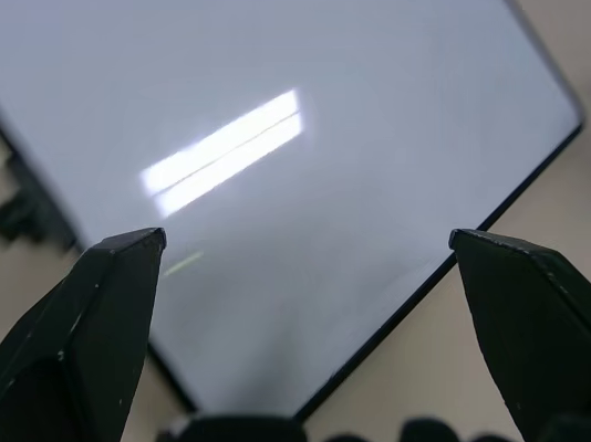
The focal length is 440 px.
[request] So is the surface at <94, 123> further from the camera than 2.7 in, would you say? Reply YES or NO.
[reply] YES
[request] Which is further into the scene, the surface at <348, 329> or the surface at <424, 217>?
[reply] the surface at <424, 217>
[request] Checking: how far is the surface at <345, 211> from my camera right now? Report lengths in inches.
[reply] roughly 7.4 in
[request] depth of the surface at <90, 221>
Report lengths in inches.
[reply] roughly 5.7 in
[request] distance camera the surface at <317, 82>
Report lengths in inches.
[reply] roughly 7.8 in
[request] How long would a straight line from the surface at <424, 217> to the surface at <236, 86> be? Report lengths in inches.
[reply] roughly 4.0 in
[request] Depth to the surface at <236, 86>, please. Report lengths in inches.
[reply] roughly 7.1 in
